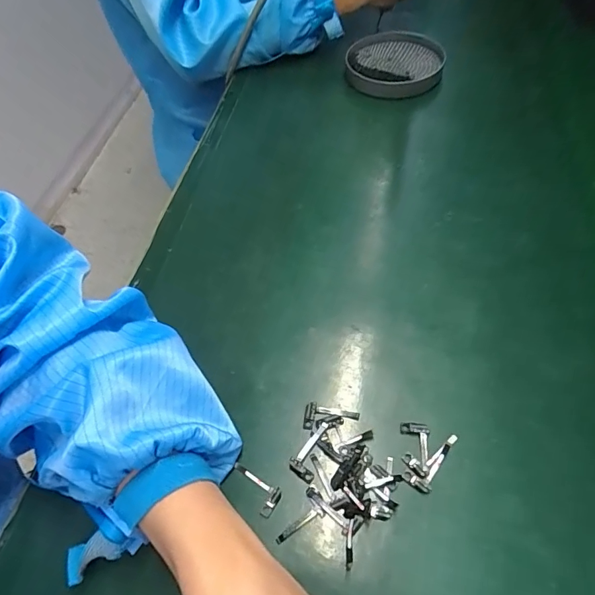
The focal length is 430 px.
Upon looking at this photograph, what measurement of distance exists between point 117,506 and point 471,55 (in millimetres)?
704

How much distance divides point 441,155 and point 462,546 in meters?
0.350

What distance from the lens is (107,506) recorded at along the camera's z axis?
226 mm

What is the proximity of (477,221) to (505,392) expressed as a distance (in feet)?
0.523

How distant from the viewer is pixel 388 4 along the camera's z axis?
1.864 feet

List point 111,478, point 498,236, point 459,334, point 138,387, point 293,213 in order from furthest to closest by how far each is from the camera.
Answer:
point 293,213 > point 498,236 > point 459,334 > point 138,387 > point 111,478

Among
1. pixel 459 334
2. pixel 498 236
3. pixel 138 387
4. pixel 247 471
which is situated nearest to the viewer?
pixel 138 387

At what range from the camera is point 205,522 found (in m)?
0.210

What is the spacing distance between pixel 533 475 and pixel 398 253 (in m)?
0.188

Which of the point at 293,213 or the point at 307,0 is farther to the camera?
the point at 307,0

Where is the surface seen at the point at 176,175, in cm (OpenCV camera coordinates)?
(-24.5, -24.7, 86.0)

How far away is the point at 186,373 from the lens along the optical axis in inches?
10.58

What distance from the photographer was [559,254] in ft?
1.137

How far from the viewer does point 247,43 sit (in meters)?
0.521

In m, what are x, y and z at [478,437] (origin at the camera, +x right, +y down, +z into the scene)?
(0.119, 0.092, 0.279)

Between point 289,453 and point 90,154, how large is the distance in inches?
66.90

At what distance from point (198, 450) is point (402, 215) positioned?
0.266 meters

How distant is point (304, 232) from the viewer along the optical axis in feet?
1.302

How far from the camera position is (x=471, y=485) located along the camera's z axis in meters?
0.263

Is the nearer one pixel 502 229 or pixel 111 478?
pixel 111 478

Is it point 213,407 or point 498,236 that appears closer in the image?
point 213,407

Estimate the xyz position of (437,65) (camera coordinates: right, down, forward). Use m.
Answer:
(0.159, -0.264, 0.483)

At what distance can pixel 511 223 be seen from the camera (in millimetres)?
377
